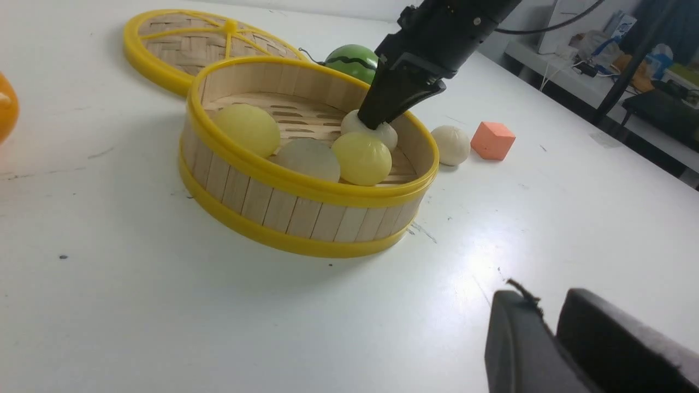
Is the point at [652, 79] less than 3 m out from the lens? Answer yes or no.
yes
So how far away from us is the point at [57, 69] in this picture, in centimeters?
47.5
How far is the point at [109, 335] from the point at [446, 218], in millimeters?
315
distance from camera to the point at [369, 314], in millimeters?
349
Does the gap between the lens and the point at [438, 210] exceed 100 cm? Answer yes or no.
no
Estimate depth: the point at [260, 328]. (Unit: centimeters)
31.1
